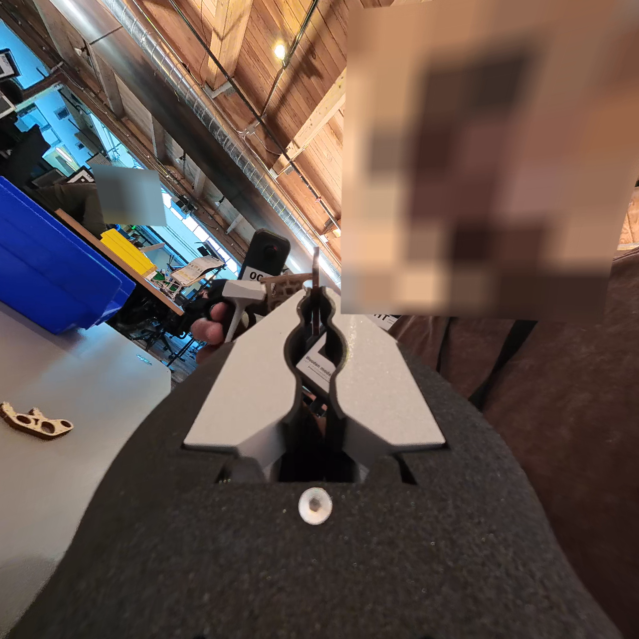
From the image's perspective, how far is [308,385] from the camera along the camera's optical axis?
66.9 cm

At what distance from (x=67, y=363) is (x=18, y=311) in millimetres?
100

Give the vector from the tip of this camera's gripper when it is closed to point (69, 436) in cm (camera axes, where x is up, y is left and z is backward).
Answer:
(-10.6, 19.5, -5.7)

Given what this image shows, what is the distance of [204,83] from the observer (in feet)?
11.958

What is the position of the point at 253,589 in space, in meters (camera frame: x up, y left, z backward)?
(-0.041, 0.010, -0.040)

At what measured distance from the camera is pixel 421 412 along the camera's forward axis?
2.83 inches

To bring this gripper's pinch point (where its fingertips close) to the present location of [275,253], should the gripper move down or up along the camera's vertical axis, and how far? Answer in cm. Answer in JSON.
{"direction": "up", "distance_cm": 6.3}

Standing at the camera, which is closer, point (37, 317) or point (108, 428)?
point (108, 428)

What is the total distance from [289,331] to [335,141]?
3.925 m

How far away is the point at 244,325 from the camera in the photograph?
0.267m

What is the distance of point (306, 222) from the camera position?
13.482ft

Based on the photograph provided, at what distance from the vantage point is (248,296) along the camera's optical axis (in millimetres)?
183

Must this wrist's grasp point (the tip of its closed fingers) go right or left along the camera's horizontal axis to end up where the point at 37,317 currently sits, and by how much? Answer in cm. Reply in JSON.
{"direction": "left", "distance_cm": 35.1}

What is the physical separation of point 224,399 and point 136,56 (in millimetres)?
5346

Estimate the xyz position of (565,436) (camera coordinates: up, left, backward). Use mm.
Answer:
(-86, -182, -199)

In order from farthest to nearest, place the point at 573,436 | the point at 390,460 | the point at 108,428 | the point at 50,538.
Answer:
the point at 108,428
the point at 573,436
the point at 50,538
the point at 390,460

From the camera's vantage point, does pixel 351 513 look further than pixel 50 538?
No

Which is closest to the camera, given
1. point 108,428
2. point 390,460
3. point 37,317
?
point 390,460

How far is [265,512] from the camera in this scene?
49mm

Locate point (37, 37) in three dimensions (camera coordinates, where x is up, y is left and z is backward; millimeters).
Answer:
(4809, 4803, -4571)

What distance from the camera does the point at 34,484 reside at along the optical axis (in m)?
0.156

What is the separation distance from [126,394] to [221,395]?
1.187 feet

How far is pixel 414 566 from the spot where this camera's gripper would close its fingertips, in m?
0.123

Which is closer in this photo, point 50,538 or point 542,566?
point 542,566

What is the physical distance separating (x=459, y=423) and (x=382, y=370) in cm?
2.5

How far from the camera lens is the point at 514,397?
0.786ft

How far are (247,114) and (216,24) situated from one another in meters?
1.126
